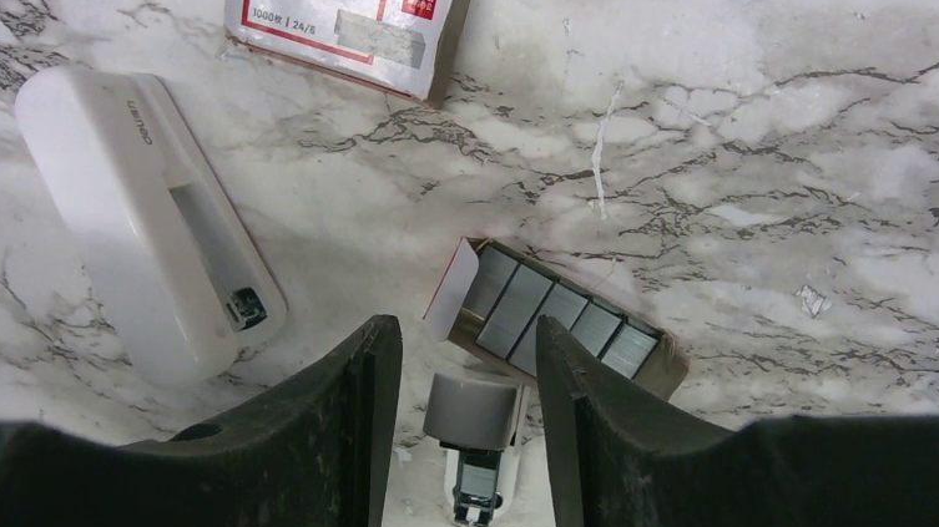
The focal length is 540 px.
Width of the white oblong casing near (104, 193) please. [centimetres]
Looks like 4.8 cm.
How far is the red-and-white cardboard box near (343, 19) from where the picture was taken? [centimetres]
Close to 15.7 cm.
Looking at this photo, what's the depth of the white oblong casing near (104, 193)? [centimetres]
It's 15.8 cm away.
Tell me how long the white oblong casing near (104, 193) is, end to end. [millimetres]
101 mm end to end.
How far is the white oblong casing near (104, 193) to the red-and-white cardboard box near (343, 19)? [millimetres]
About 87 mm.
